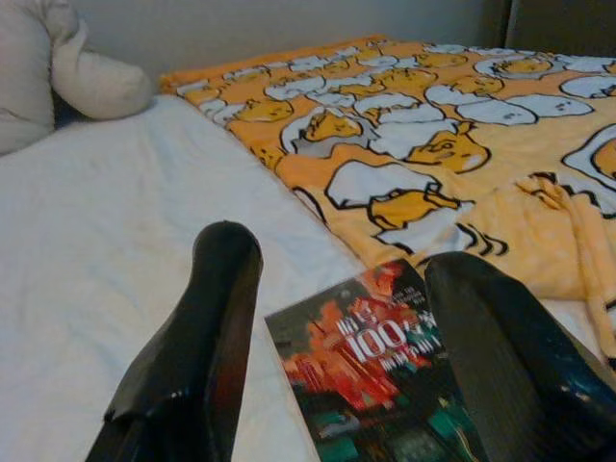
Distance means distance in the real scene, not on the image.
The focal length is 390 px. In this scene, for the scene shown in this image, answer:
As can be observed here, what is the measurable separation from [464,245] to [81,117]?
3.256ft

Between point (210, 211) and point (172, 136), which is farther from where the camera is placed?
point (172, 136)

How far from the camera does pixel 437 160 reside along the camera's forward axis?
1.873ft

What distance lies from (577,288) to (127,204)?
1.865 feet

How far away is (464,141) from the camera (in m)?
0.614

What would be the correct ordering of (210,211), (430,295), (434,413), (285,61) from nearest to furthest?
(430,295) < (434,413) < (210,211) < (285,61)

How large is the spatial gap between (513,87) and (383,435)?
78.1 cm

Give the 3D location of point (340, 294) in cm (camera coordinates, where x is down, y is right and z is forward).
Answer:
(5.6, 2.6, 35.8)

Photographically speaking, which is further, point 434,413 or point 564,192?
point 564,192

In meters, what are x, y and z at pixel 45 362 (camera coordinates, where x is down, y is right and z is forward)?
(0.117, -0.240, 0.355)

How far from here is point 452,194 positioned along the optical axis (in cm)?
48.4

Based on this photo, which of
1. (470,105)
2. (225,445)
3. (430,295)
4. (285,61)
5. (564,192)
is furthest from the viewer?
(285,61)

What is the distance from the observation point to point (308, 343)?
0.325 m

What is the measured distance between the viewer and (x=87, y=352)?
1.180 ft

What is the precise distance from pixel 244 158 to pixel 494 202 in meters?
0.406

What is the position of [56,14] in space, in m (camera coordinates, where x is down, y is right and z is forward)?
(-0.478, -0.560, 0.865)

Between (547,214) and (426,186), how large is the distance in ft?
0.494

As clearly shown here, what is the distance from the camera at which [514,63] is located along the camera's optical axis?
3.050 ft

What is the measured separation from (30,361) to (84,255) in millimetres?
163

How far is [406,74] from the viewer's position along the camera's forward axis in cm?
95.8

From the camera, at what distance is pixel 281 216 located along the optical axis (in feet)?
1.674

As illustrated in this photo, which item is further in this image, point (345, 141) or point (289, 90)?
point (289, 90)

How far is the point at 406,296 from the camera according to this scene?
344 mm
